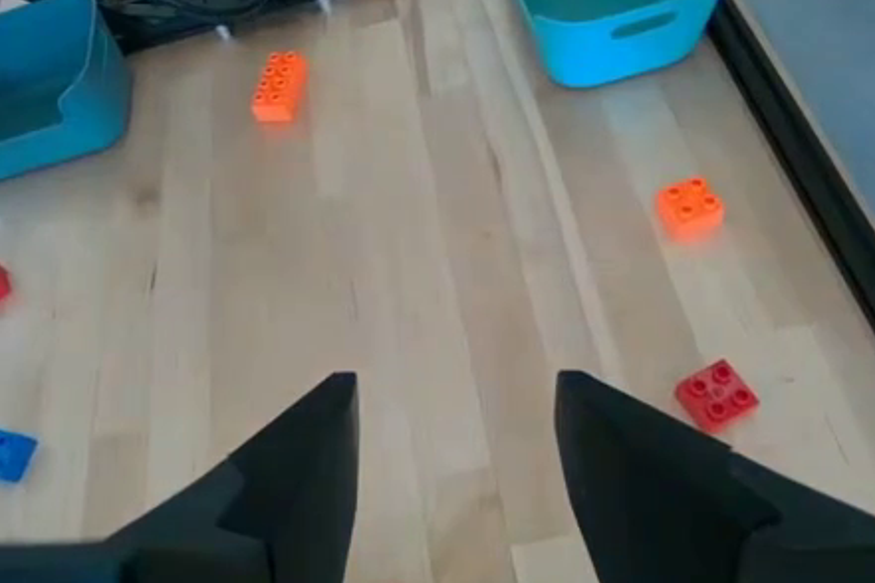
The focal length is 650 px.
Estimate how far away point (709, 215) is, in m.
0.43
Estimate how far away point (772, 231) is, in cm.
43.6
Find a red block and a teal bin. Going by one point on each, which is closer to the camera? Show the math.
Red block: pixel (715, 395), depth ≈ 37.7 cm
Teal bin: pixel (10, 98), depth ≈ 67.1 cm
Compare the depths: 37.7 < 67.1
Answer: red block
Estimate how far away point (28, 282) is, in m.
0.56
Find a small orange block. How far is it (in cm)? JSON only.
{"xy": [274, 106], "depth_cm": 57.2}
